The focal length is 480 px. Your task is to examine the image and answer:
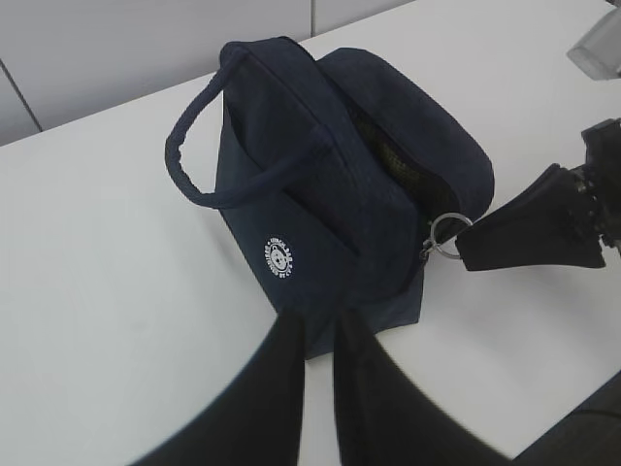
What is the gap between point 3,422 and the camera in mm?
390

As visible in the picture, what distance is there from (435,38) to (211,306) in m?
0.516

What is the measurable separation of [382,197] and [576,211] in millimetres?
117

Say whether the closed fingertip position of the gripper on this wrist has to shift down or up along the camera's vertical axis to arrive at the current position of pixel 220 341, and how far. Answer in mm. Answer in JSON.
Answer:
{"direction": "down", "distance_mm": 76}

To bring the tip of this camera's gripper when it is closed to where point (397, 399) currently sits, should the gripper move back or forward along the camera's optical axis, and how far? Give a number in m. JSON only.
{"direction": "back", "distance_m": 0.042}

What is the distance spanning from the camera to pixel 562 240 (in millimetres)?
304

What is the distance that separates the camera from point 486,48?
697mm

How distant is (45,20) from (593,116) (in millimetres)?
661

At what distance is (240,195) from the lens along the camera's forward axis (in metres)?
0.334

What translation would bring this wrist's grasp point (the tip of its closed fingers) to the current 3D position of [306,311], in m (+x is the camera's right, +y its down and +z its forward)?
(-0.007, 0.040, 0.269)

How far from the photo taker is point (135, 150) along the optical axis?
57.0cm

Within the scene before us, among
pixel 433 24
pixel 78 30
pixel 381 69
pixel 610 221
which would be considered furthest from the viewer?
pixel 433 24

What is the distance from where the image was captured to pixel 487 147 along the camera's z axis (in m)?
0.581

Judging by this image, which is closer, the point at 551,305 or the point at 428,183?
the point at 428,183

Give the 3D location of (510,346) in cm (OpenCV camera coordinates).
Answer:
(18.1, 11.6, 43.5)

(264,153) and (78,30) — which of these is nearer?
(264,153)

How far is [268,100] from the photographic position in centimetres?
33.6

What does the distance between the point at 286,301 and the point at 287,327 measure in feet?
1.017

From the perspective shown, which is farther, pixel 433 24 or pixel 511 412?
pixel 433 24

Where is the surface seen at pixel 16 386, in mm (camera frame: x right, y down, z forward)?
(-250, 143, 407)

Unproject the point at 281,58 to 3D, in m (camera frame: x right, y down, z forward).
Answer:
(-0.021, -0.115, 0.345)

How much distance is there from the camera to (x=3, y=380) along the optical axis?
41.1 centimetres

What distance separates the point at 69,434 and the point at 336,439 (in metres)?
0.214

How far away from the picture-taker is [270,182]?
327mm

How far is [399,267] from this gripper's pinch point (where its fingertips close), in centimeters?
22.2

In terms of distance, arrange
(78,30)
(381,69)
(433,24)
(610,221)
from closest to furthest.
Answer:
(610,221)
(381,69)
(78,30)
(433,24)
